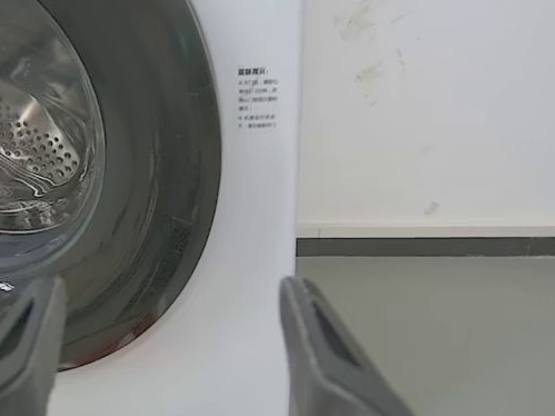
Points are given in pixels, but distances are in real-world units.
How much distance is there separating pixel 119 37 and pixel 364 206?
816 millimetres

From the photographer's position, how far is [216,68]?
0.424 meters

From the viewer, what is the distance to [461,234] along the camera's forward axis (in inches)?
45.52

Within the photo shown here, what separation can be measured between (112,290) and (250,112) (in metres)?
0.194

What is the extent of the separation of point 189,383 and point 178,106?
1.022ft

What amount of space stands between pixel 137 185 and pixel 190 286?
125mm

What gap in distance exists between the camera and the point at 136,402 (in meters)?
0.580

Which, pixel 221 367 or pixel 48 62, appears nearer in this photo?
pixel 48 62

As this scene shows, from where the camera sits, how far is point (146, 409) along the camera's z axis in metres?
0.586

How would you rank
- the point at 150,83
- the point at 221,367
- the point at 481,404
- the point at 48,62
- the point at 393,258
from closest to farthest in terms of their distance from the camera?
the point at 150,83 < the point at 48,62 < the point at 221,367 < the point at 481,404 < the point at 393,258

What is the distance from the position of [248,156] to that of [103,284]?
0.170 m

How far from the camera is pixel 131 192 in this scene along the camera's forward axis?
439mm

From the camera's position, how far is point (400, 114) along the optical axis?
1.065 m

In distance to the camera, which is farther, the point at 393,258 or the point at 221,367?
the point at 393,258

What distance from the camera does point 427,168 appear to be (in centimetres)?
110.9

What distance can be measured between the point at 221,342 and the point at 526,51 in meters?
0.769

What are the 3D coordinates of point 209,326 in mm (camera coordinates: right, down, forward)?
(-67, 116, 532)

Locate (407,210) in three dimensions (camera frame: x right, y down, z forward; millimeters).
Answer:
(243, 8, 1148)

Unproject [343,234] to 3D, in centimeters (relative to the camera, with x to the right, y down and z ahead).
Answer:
(12.4, 5.3, 115.2)

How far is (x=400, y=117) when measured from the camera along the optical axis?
3.498ft

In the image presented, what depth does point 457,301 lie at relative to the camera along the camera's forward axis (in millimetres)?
1051

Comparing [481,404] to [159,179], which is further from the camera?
[481,404]

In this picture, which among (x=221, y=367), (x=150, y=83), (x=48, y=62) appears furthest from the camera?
(x=221, y=367)
